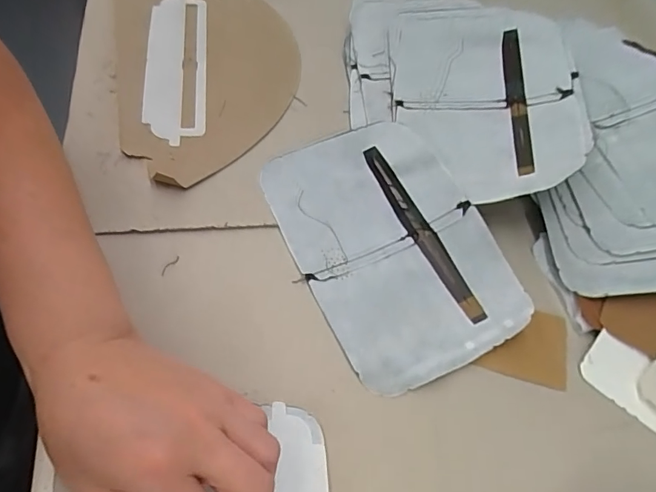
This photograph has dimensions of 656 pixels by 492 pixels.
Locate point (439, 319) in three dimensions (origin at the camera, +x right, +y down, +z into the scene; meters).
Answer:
(0.075, 0.050, 0.316)

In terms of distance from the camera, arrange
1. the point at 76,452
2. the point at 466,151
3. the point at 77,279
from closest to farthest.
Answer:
the point at 76,452 < the point at 77,279 < the point at 466,151

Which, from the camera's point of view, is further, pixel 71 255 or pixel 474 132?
pixel 474 132

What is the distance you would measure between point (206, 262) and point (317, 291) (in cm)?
8.1

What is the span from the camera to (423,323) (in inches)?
12.34

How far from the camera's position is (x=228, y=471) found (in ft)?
0.690

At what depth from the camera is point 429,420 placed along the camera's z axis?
0.287 meters

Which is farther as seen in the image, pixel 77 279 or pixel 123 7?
pixel 123 7

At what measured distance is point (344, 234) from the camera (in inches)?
13.52

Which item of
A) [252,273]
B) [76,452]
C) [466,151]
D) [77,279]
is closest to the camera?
[76,452]

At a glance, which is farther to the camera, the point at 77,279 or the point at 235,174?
the point at 235,174

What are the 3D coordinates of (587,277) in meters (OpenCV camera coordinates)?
(0.181, 0.022, 0.334)

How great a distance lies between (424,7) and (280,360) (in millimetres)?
369

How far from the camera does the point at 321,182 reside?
1.179 feet

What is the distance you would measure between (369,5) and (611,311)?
34.8 cm

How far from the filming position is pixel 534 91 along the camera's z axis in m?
0.372

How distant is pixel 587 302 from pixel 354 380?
6.86 inches

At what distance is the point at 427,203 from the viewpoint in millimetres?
345

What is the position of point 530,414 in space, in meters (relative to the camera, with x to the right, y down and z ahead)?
(0.127, 0.106, 0.297)

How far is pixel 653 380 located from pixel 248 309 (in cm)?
26.6

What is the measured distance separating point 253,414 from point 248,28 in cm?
37.3

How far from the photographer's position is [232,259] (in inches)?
12.66

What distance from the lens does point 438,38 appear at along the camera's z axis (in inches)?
16.54
